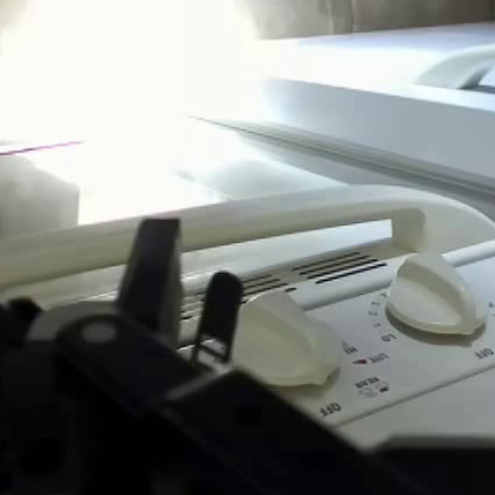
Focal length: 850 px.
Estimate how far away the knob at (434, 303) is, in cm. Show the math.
Real size ~ 4.7 cm
Opposite edges: (399, 268), (465, 333)
Size in the image = sqrt((465 - 399)**2 + (333 - 268)**2) = 93 px
Distance from the camera = focal length * real size / size in the image = 850 * 4.7 / 93 = 43.0 cm
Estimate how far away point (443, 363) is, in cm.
39.5
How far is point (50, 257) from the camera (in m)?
0.39
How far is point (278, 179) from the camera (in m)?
0.85
